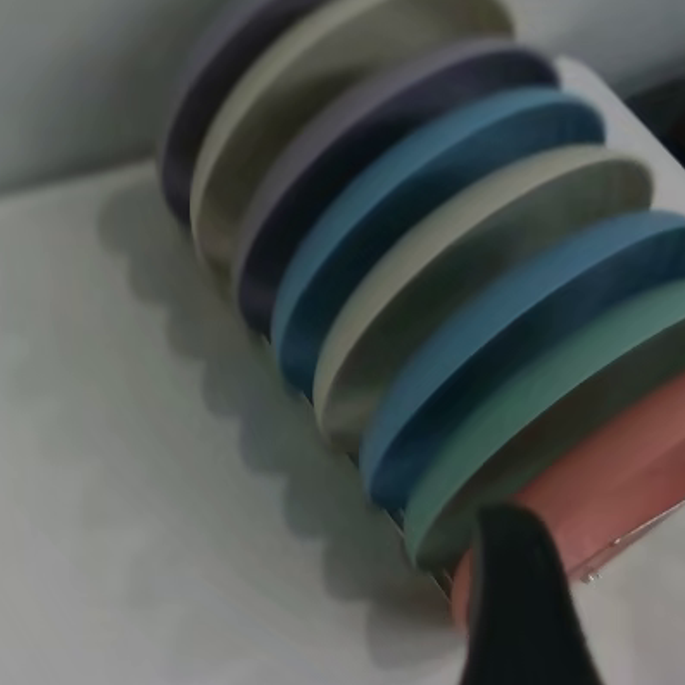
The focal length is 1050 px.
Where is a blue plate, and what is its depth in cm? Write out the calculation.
Location: (635, 251)
Edge pixels: (361, 463), (675, 214)
Size in pixels = sqrt((675 - 361)^2 + (463 - 214)^2) = 401 px
True size: about 16.8 cm
Depth = focal length * true size / size in pixels = 1050 * 16.8 / 401 = 44.0 cm
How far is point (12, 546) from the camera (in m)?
0.467
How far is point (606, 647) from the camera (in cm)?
55.3
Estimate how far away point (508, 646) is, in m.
0.094
